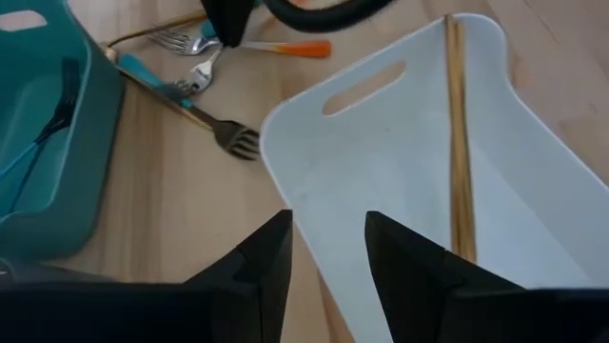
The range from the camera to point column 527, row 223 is 0.199 m.
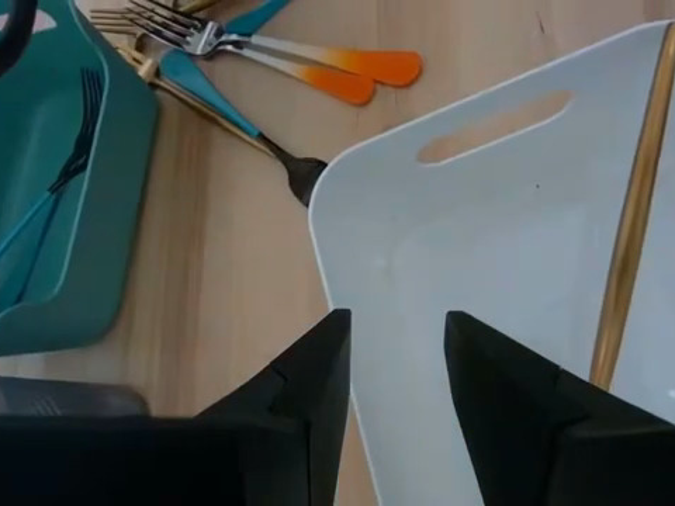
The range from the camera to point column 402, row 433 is 0.205 m.
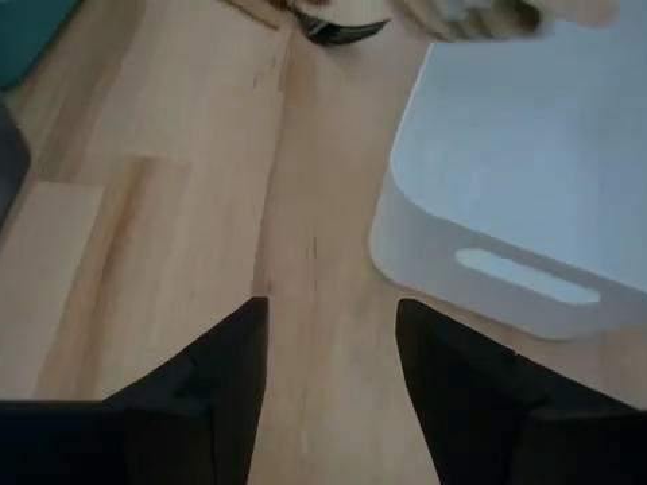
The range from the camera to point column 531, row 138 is 0.306 m.
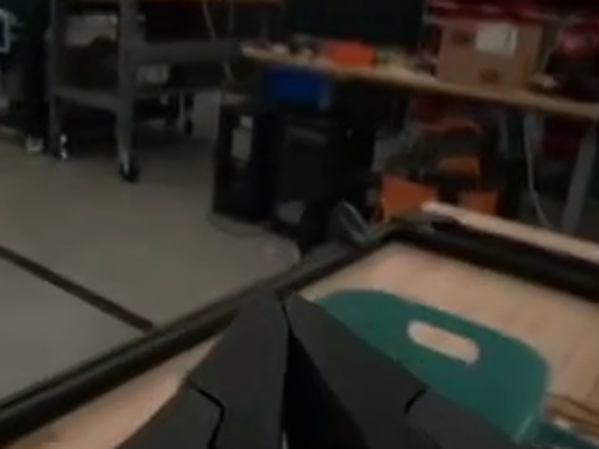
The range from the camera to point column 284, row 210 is 3.279 m.
